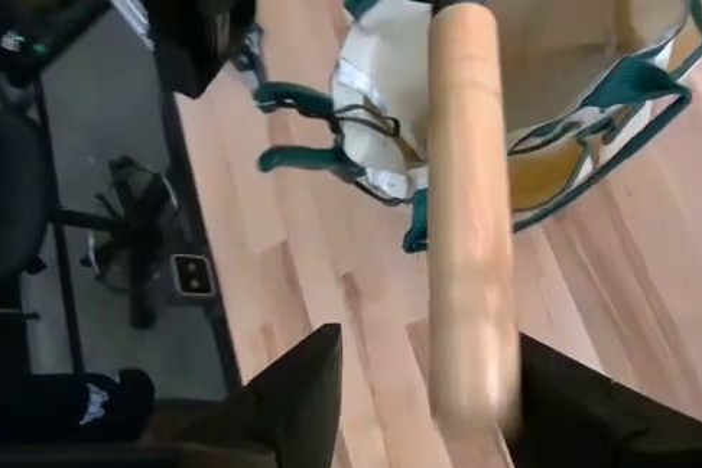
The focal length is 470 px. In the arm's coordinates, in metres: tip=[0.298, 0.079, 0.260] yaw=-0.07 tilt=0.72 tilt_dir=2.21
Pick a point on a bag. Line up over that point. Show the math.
Bag: at (581, 114)
Spot straight below the gripper: (573, 336)
Error right in the image: about 0.028 m
Error up in the image: about 0.107 m
Image right, in the arm's axes = (cos(yaw), sin(yaw)) = (cos(-0.07), sin(-0.07)) = (0.998, -0.070)
Image up, in the arm's axes = (-sin(yaw), cos(yaw)) = (0.070, 0.998)
Move = error right * image right + error up * image up = 0.028 * (0.998, -0.070) + 0.107 * (0.070, 0.998) = (0.035, 0.105) m
New position = tip + move = (0.298, 0.079) + (0.035, 0.105) = (0.333, 0.184) m
Length of the move = sqrt(0.035^2 + 0.105^2) = 0.111 m
Already lined up (within 0.02 m)? 0.111 >= 0.02, so no
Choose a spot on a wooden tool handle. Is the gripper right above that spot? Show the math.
Wooden tool handle: at (473, 327)
Spot straight below the gripper: (573, 336)
Error right in the image: about 0.020 m, ignoring height (the point only appears left of the landing spot because of the viewpoint)
Error up in the image: about 0.002 m
Image right, in the arm's axes = (cos(yaw), sin(yaw)) = (cos(-0.07), sin(-0.07)) = (0.998, -0.070)
Image up, in the arm's axes = (-sin(yaw), cos(yaw)) = (0.070, 0.998)
Move = error right * image right + error up * image up = 0.020 * (0.998, -0.070) + 0.002 * (0.070, 0.998) = (0.020, 0.001) m
New position = tip + move = (0.298, 0.079) + (0.020, 0.001) = (0.318, 0.080) m
Length of the move = sqrt(0.020^2 + 0.001^2) = 0.02002 m
Lined up (within 0.02 m)? 0.02002 >= 0.02, so no
